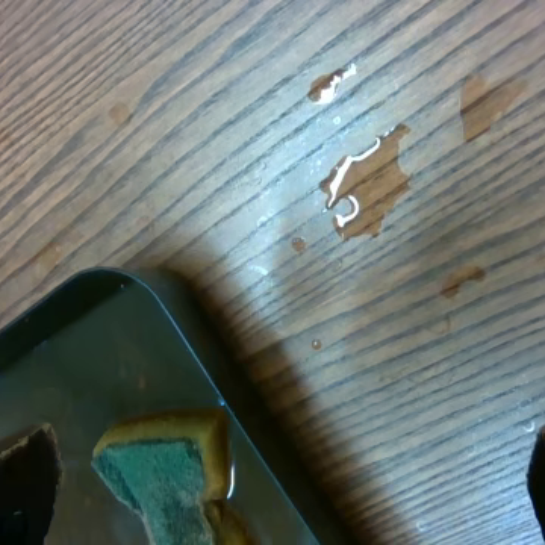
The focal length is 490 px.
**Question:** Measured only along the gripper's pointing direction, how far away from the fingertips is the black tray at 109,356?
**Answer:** Roughly 0.11 metres.

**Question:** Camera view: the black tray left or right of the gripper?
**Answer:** Left.

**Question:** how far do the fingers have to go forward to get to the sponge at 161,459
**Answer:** 0.07 metres ahead.

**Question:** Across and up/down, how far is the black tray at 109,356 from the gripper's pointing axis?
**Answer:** Move 0.08 metres left and 0.06 metres down.

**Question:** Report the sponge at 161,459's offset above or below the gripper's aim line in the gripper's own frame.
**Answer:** Looks like 0.08 metres down.

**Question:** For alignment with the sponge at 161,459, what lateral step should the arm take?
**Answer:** Close to 0.05 metres left.

